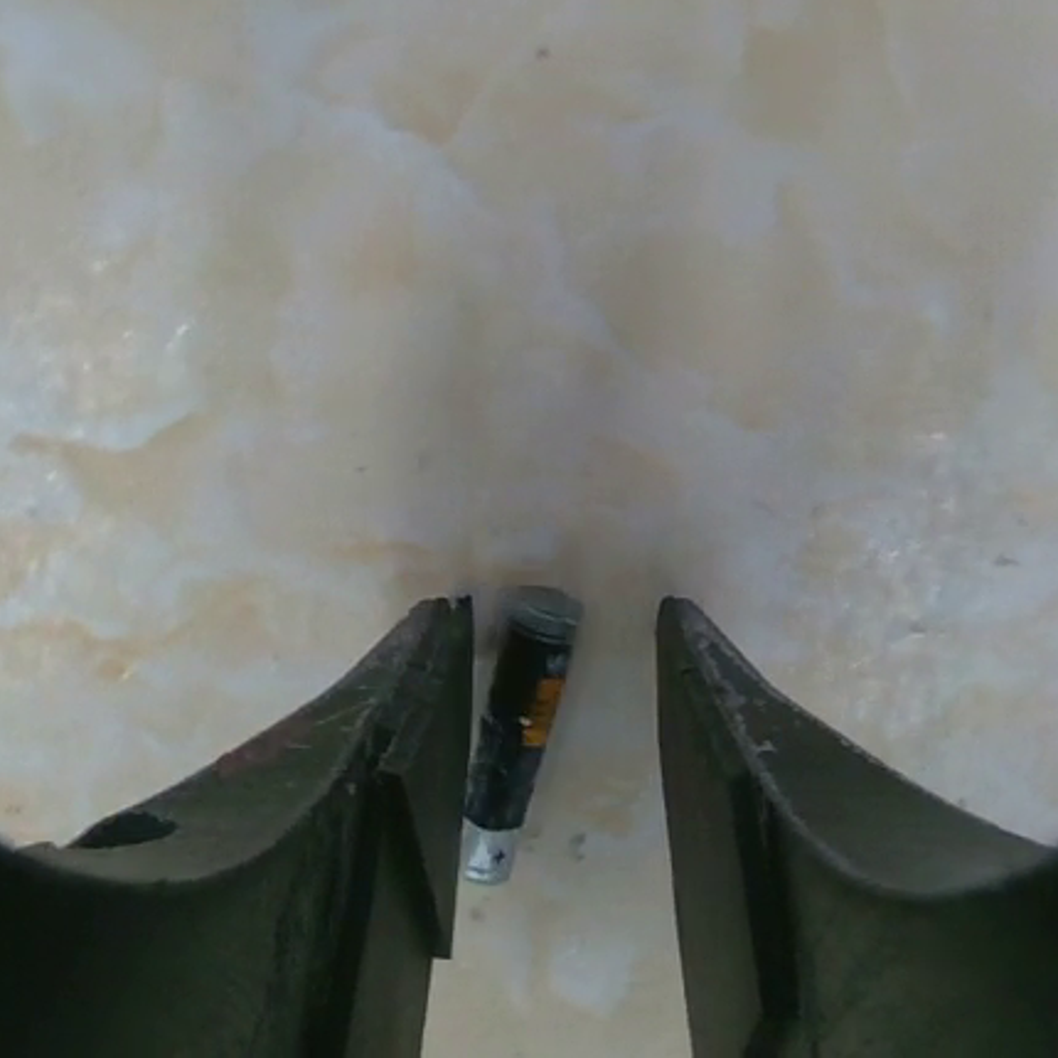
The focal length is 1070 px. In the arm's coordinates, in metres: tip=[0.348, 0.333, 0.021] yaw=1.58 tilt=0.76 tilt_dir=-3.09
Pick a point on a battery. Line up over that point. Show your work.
Battery: pixel (537, 626)
Where the gripper would land: (557, 620)
Offset right in the image ≈ -0.003 m
Offset up in the image ≈ -0.001 m
Image right, in the arm's axes = (cos(yaw), sin(yaw)) = (cos(1.58), sin(1.58)) = (-0.009, 1.000)
Image up, in the arm's axes = (-sin(yaw), cos(yaw)) = (-1.000, -0.009)
Move = offset right · image right + offset up · image up = -0.003 · (-0.009, 1.000) + (-0.001) · (-1.000, -0.009) = (0.001, -0.003) m
Target = tip + move = (0.348, 0.333) + (0.001, -0.003) = (0.349, 0.330) m
Length of the move = √(0.001² + (-0.003)²) = 0.003 m
Lined up before moving (within 0.02 m)? 0.003 < 0.02, so yes
